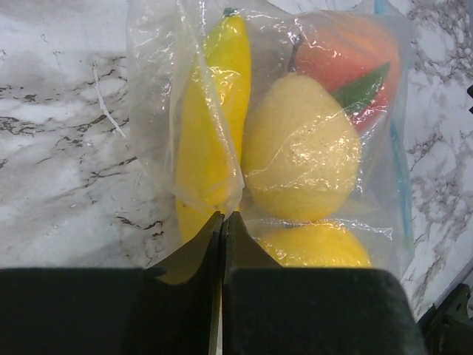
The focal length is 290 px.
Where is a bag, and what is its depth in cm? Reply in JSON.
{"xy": [261, 89], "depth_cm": 18.2}
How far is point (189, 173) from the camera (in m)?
0.150
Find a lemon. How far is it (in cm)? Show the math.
Position in the image: (303, 146)
Edges: (262, 207), (337, 103)
Span in the image = sqrt((337 - 262)^2 + (207 - 103)^2) = 128 px
Physical span ≈ 7.6 cm
Depth = focal length * physical span / span in the image = 290 * 7.6 / 128 = 17.2 cm
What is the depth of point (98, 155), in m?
0.157
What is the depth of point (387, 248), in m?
0.321
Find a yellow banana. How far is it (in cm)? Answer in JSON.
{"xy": [202, 159], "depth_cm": 14.2}
